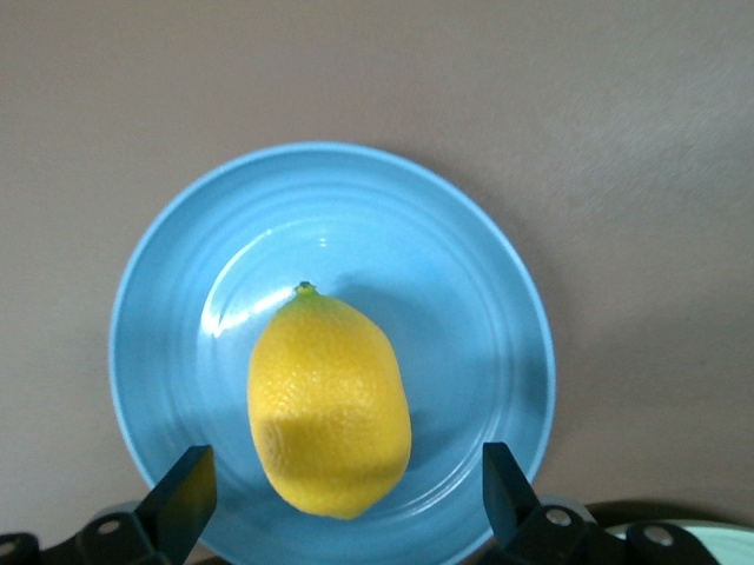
Input: L/R offset to the blue plate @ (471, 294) from the tips?
Output: Right by 4.9cm
Input: What's the planar correction from the current tool axis to the lemon?
Output: Left by 0.6cm, up by 2.1cm
Input: Please estimate how far the blue plate lies ahead of the gripper tips along its pointing axis.
Output: 3.1cm
